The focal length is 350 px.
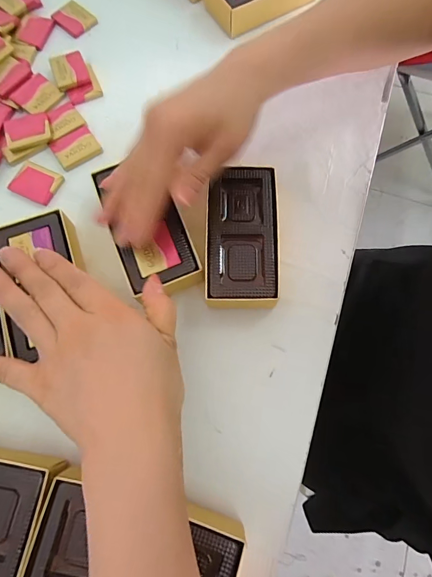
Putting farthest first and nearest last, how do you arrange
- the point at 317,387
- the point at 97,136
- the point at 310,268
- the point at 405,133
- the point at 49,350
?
the point at 405,133 → the point at 97,136 → the point at 310,268 → the point at 317,387 → the point at 49,350

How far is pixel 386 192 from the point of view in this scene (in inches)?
43.51

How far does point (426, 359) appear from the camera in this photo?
327mm

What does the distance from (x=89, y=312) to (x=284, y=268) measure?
157 mm

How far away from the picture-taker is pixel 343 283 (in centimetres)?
29.0

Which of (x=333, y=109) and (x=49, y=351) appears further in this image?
(x=333, y=109)

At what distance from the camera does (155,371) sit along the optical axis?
0.221m

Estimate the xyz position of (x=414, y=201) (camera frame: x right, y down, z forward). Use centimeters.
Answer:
(64.1, -28.1, 109.2)

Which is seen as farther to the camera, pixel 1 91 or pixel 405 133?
pixel 405 133

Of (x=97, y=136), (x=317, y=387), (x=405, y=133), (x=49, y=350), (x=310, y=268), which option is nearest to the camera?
(x=49, y=350)

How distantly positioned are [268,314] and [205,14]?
13.33 inches

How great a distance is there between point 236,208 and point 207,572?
0.816ft

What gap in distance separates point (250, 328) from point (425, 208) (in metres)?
1.065

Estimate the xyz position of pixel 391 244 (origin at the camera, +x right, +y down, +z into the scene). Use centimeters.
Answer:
(55.3, -13.8, 106.9)

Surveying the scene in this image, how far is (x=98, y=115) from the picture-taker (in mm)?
340

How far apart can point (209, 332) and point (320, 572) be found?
2.969 feet

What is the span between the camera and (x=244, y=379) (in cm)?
27.2

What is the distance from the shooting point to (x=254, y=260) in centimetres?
27.3

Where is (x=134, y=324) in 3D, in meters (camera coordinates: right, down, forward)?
(-0.053, 0.024, 0.231)

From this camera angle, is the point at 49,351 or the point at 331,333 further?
the point at 331,333

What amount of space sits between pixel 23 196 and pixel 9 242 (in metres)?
0.063

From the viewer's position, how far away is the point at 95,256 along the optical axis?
0.302m

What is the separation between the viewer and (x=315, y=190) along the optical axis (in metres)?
0.313
